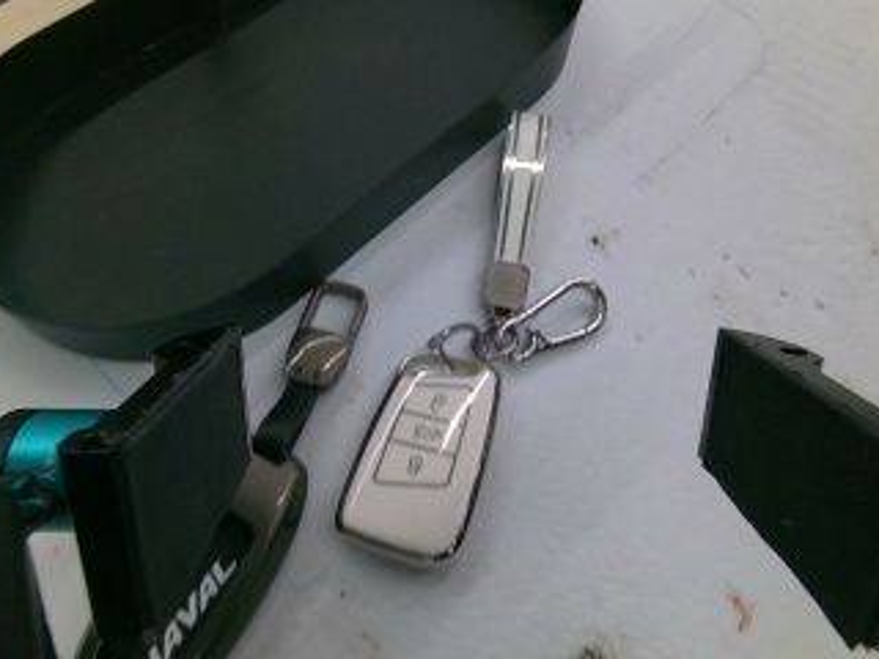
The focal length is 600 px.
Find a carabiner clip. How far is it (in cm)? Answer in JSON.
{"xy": [517, 341], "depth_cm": 21.8}
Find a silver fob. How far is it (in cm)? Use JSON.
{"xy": [416, 476], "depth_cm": 18.3}
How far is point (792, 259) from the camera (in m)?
0.24
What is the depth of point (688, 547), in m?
0.19
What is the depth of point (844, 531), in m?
0.07
